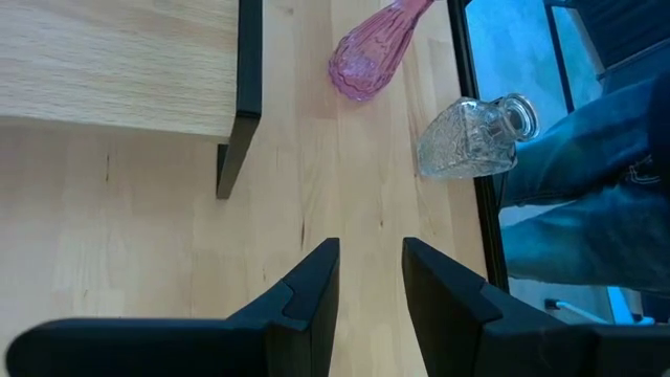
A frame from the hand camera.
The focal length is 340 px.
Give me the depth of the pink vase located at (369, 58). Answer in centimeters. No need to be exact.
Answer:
About 34 cm.
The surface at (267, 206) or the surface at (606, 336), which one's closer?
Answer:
Should be the surface at (606, 336).
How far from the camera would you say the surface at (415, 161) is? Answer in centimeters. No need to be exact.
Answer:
I'd estimate 40 cm.
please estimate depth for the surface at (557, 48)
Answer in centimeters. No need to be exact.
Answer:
Looks like 223 cm.
